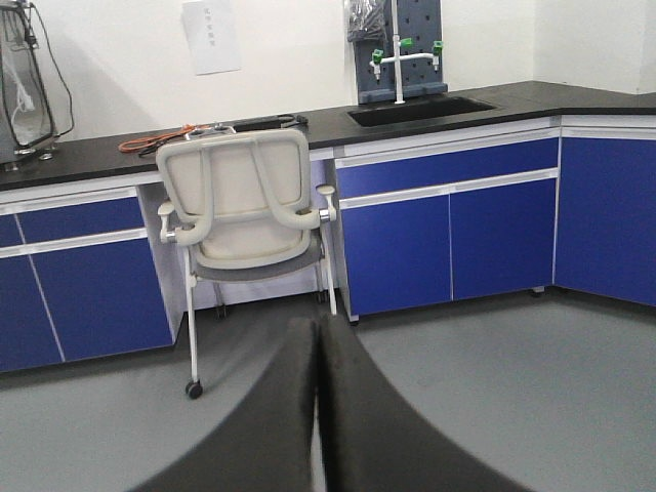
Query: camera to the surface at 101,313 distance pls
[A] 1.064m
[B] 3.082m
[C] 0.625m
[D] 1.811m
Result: [D]
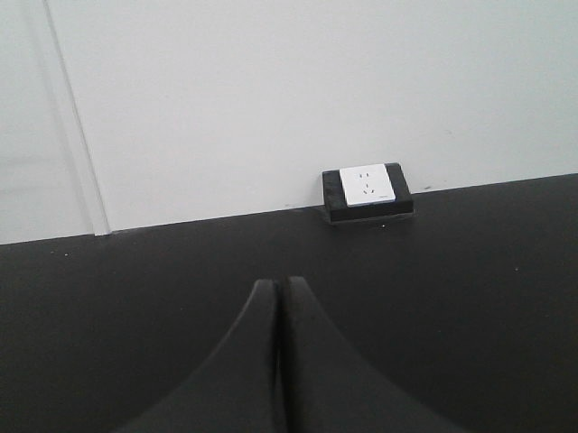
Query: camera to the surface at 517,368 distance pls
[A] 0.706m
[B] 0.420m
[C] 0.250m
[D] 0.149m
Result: [B]
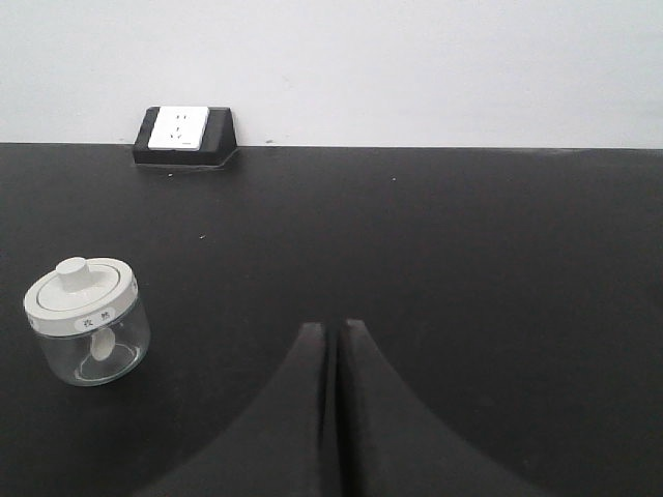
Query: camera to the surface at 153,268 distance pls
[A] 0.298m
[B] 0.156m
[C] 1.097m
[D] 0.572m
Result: [D]
